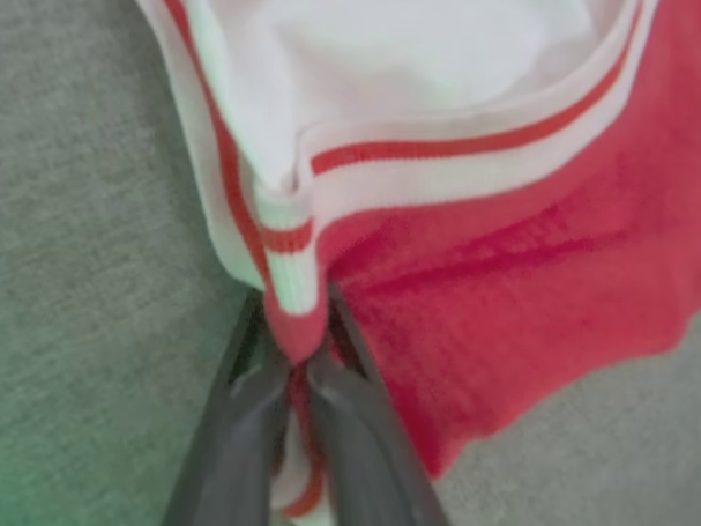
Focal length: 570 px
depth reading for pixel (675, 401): 15.2 centimeters.
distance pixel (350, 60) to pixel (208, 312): 5.4 centimeters.
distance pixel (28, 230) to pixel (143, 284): 2.1 centimeters.
